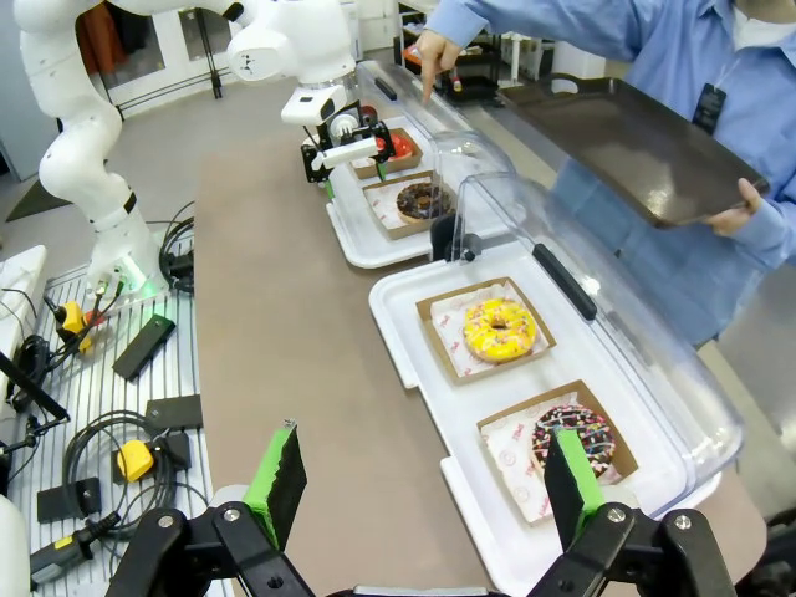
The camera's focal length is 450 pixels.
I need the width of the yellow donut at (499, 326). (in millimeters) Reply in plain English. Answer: Width-wise, the yellow donut at (499, 326) comes in at 90 millimeters.
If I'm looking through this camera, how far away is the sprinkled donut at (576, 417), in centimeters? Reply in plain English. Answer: From where the picture was taken, the sprinkled donut at (576, 417) is about 45.7 centimeters away.
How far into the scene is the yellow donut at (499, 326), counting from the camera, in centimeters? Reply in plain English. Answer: The range from the camera to the yellow donut at (499, 326) is 56.0 centimeters.
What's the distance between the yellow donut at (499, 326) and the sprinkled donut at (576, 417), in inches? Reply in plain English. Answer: From the yellow donut at (499, 326) to the sprinkled donut at (576, 417) it is 6.1 inches.
